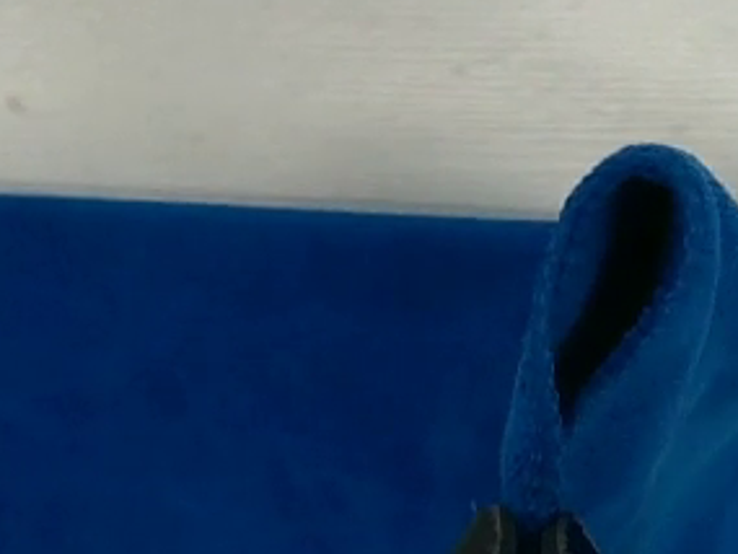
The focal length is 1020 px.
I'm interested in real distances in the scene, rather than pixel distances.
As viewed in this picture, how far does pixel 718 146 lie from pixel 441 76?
8.7cm

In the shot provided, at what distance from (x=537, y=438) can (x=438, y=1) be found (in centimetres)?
19.2

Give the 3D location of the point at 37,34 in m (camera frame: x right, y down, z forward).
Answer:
(-0.090, -0.065, 0.309)

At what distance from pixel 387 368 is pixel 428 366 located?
0.013 metres

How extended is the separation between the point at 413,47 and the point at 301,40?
0.032m

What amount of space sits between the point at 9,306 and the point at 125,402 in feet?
0.138

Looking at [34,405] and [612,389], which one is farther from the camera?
[34,405]

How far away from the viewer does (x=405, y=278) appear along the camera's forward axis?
312mm

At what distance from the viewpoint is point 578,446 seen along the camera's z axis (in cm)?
15.1

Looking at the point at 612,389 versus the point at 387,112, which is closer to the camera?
the point at 612,389

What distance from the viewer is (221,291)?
313mm

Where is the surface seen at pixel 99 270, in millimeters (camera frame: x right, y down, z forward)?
(-77, -1, 313)

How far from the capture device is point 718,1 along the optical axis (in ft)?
0.998

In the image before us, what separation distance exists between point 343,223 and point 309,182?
0.016 m

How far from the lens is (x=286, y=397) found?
316 mm

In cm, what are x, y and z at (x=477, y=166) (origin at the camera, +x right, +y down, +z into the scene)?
(3.3, -3.3, 31.1)

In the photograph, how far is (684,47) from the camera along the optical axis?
306 millimetres

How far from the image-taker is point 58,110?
31.1cm

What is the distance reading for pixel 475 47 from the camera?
307mm

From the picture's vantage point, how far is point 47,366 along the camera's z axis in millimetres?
316
